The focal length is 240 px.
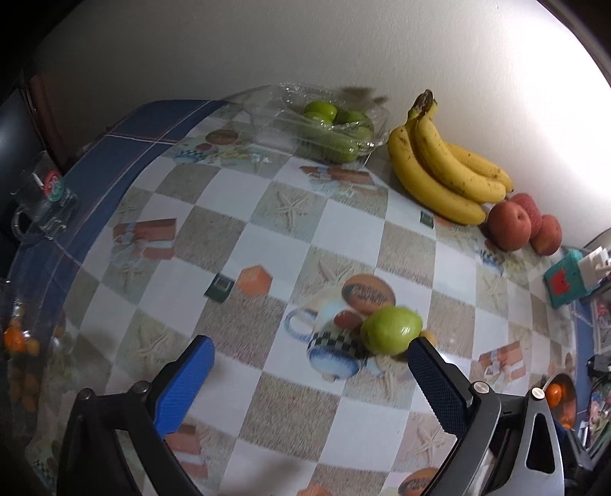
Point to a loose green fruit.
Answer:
[391,330]

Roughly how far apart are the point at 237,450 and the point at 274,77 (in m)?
0.51

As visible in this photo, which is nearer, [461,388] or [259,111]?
[461,388]

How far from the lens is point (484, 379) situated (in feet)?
0.61

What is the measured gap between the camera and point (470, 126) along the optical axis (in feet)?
0.88

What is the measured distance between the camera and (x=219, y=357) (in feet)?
0.57

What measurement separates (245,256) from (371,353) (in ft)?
0.48

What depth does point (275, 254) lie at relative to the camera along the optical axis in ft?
0.72

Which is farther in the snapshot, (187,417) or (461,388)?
(187,417)

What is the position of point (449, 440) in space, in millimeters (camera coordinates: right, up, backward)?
(139, -172, -154)

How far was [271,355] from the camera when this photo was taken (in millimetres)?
181

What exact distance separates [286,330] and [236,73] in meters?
0.45

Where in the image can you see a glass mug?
(38, 206)

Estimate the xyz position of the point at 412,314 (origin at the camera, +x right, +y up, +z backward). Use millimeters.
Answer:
(84, -38, -178)

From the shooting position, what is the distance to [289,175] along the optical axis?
0.870ft

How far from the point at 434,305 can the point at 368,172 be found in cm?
19.2

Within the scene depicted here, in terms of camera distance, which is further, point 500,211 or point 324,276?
point 500,211

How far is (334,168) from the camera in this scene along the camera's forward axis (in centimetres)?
28.4

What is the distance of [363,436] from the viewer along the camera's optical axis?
0.514 feet
